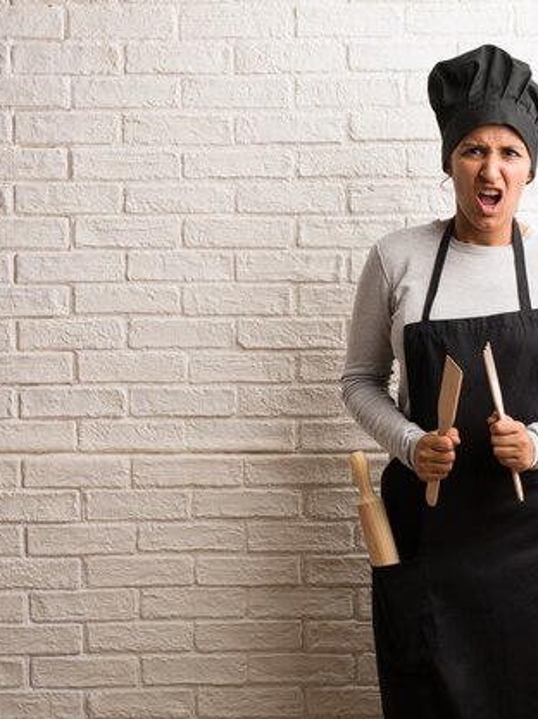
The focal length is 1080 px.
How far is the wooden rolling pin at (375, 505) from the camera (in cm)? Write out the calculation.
Endpoints: (355, 451), (386, 567)
Physical span ≈ 24.3 cm
Span in the image = √((386 − 355)² + (567 − 451)²) = 120 px
Distance = focal length × physical span ÷ span in the image = 1080 × 24.3 ÷ 120 = 218.7 cm
